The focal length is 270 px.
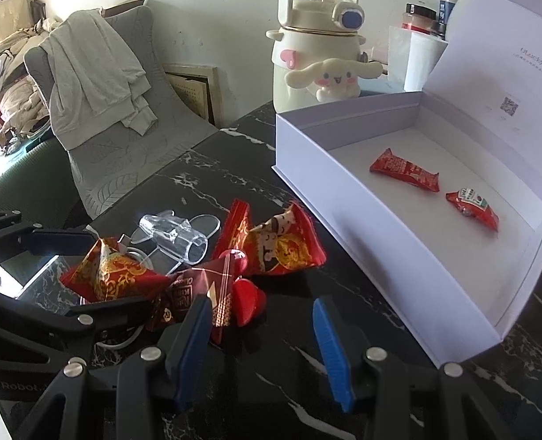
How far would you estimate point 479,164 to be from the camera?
0.250 meters

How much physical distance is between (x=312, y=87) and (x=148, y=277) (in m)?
0.222

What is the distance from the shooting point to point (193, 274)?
0.486ft

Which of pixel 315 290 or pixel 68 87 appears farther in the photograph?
pixel 68 87

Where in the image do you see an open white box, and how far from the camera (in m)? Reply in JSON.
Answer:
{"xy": [418, 261], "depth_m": 0.130}

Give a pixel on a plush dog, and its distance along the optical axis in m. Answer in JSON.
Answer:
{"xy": [337, 76], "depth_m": 0.226}

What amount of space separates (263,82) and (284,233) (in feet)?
2.205

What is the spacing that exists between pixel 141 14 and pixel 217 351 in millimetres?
969

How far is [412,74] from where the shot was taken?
322mm

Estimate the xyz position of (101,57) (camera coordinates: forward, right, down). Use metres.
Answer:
(0.578, -0.491, -0.489)

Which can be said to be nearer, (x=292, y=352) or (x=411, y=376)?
(x=411, y=376)

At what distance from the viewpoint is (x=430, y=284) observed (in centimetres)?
12.6

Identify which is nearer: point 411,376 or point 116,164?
point 411,376

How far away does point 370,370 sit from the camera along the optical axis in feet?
0.233

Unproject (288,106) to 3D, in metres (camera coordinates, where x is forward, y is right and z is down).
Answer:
(0.281, 0.020, -0.126)

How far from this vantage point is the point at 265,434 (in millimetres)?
113

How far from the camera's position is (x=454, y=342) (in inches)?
4.54

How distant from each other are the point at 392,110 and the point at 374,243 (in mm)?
199

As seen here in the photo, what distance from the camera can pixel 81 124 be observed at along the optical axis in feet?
1.960
